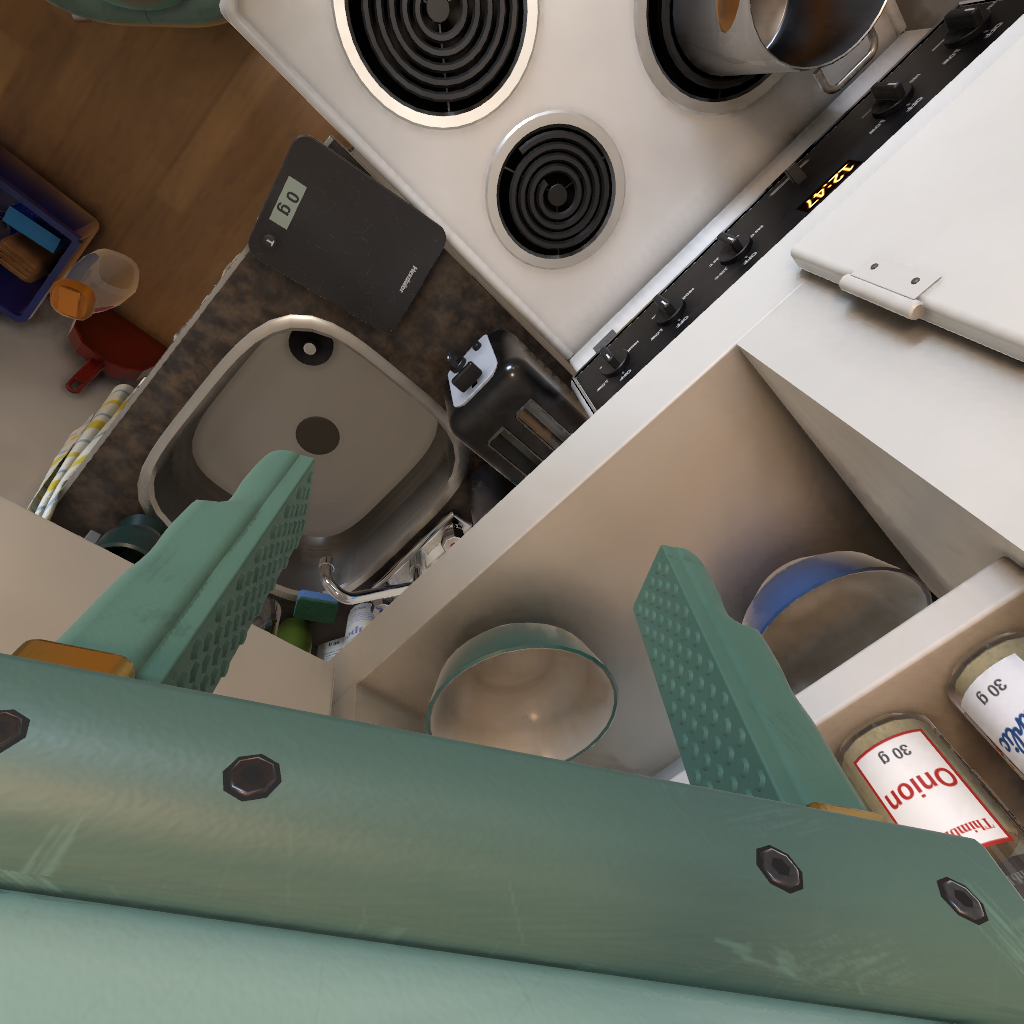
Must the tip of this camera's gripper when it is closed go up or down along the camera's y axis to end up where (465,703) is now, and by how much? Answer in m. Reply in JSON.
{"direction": "down", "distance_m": 0.147}

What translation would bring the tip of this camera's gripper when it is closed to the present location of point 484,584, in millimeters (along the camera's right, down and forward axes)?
(-14, 48, 316)

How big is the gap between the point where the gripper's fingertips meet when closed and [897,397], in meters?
0.231

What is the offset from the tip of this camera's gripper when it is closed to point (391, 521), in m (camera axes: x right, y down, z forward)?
(-0.223, 0.012, 1.055)

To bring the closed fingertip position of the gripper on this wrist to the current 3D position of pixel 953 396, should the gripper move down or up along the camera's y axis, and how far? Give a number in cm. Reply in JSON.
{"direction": "up", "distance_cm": 5.5}

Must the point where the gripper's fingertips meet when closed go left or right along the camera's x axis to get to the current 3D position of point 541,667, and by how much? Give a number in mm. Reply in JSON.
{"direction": "right", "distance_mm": 31}

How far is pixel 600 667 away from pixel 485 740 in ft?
0.420

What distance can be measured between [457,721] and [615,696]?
0.127 meters

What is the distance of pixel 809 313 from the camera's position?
361mm

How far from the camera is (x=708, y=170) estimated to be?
87.9 centimetres

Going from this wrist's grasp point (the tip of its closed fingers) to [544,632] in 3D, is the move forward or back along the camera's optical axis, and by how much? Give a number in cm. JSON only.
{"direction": "forward", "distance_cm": 29.5}

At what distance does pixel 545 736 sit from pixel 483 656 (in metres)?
0.134

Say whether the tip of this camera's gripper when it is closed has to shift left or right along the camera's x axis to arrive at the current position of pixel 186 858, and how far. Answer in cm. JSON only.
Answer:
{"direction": "left", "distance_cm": 1.8}

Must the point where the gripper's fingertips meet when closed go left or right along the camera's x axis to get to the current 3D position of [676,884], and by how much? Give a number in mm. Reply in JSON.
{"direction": "right", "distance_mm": 21}

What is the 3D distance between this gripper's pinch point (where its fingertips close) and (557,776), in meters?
0.091

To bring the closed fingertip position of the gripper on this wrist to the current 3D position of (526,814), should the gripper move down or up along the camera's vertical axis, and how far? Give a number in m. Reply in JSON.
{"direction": "down", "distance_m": 0.022}

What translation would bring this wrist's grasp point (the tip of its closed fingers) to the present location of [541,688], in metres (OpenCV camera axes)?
(0.031, 0.140, 0.373)

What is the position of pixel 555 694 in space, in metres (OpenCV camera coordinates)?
(0.036, 0.150, 0.521)

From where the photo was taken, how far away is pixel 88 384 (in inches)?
60.06

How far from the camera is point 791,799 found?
0.090 meters
